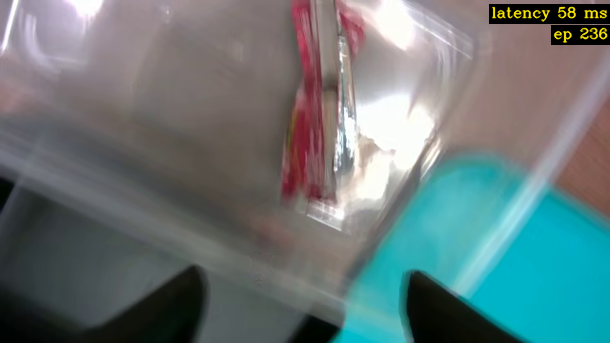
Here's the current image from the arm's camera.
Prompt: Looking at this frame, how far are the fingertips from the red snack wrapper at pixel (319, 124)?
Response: Estimated at 15.2 cm.

